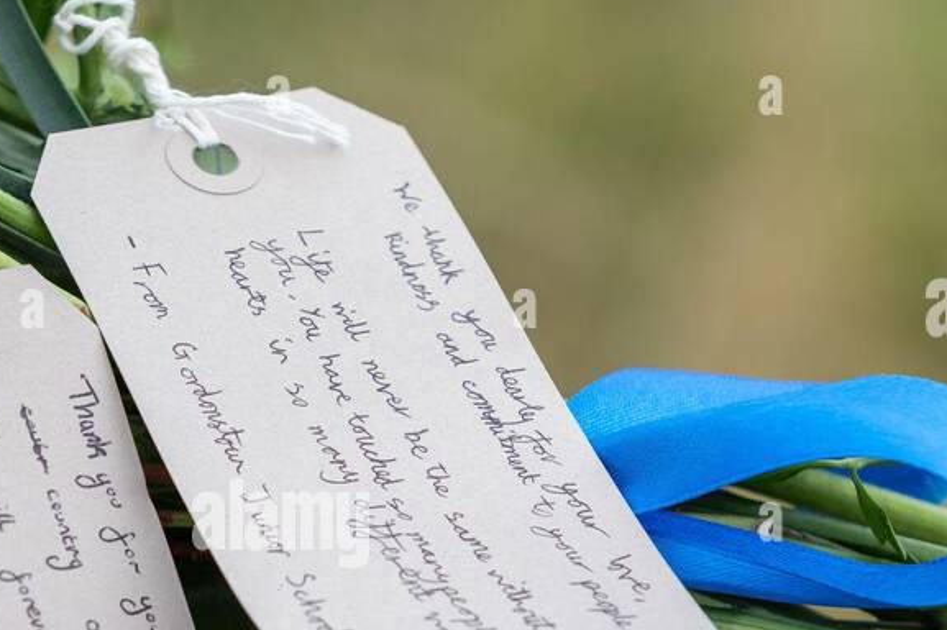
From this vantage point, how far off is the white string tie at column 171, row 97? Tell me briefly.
36.1 cm or so.
